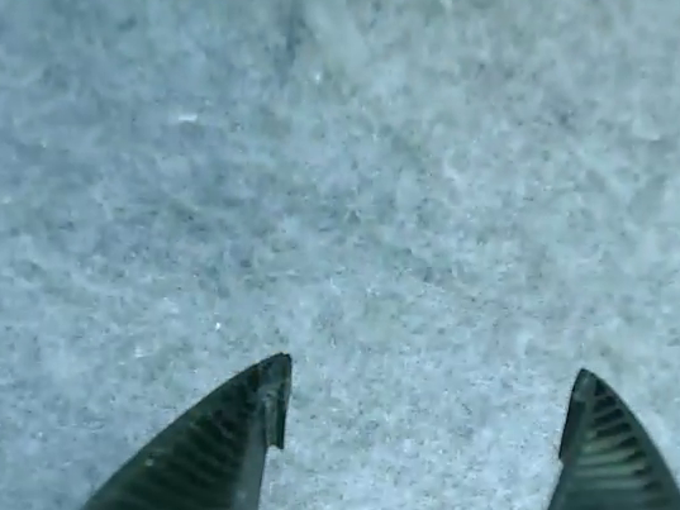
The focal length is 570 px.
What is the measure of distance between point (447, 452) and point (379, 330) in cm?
4.3

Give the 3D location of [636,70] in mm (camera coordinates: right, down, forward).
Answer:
(81, -51, 158)

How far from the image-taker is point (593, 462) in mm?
92

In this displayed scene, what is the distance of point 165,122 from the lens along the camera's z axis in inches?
5.97

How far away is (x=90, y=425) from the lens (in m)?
0.16

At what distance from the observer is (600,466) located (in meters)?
0.09

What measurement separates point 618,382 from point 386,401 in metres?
0.07

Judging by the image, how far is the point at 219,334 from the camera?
0.522 feet

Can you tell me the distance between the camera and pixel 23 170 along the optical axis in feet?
0.49

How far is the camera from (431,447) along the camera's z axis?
0.551 ft

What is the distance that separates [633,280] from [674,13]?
7.4cm

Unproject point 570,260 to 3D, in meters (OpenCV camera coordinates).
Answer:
(0.066, 0.001, 0.163)

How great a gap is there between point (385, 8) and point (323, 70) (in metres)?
0.02

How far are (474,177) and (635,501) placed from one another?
0.10 meters

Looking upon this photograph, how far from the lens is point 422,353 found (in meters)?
0.16

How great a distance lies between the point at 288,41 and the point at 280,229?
4.9cm

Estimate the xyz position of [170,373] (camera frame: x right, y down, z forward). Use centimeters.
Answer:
(-4.7, 3.3, 15.9)

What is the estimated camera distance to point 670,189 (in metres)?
0.16
